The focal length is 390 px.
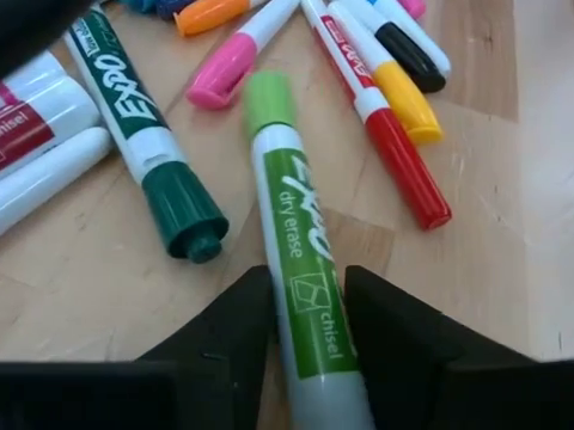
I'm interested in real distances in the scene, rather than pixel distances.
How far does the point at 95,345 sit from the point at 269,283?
0.143 ft

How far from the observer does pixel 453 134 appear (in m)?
0.138

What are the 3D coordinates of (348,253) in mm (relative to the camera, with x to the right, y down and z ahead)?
(16, 10, 104)

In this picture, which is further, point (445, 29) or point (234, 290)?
point (445, 29)

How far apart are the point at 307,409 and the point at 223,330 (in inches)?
1.11

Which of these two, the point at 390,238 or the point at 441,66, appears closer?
the point at 390,238

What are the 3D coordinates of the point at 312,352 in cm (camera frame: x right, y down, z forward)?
(0.5, 2.8, 7.9)

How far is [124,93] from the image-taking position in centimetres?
11.4

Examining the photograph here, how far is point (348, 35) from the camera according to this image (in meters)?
0.150

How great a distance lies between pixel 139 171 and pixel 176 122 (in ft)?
0.096

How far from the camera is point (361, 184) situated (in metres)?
0.123

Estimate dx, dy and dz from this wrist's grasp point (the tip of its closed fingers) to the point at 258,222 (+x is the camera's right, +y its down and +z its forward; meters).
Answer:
(-0.014, -0.018, -0.007)

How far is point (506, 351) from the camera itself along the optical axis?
0.205 ft

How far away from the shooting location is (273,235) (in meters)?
0.092

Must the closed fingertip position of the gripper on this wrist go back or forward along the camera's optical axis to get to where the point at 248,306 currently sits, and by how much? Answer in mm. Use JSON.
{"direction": "back", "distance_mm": 31}

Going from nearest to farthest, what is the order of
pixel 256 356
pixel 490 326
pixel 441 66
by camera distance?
pixel 256 356 → pixel 490 326 → pixel 441 66

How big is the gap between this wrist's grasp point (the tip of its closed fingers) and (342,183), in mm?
34

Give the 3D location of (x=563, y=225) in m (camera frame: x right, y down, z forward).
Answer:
(0.087, 0.003, 0.124)

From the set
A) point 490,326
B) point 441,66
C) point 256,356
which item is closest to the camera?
point 256,356

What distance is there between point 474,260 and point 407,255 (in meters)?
0.020

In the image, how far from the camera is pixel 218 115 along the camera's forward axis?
0.130 m

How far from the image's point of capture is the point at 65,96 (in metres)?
0.111

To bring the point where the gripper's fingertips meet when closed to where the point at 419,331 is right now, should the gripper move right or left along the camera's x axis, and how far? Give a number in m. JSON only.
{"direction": "right", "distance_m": 0.017}

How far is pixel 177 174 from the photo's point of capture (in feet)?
0.335

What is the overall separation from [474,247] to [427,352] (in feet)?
0.205

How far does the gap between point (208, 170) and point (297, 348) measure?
6.2cm

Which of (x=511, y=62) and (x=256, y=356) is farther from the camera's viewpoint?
(x=511, y=62)
